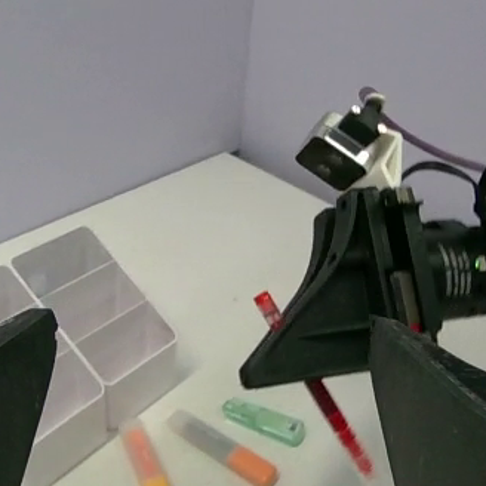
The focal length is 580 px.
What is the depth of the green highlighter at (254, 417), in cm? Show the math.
Physical size ≈ 8.7 cm
Opposite edges: (222, 406), (304, 436)
Size in pixels = √((304 − 222)² + (436 − 406)²) = 87 px
Depth = focal length × physical size ÷ size in pixels = 580 × 8.7 ÷ 87 = 58.0 cm
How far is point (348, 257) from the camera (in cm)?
31.2
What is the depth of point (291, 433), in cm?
56.9
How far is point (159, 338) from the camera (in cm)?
60.0
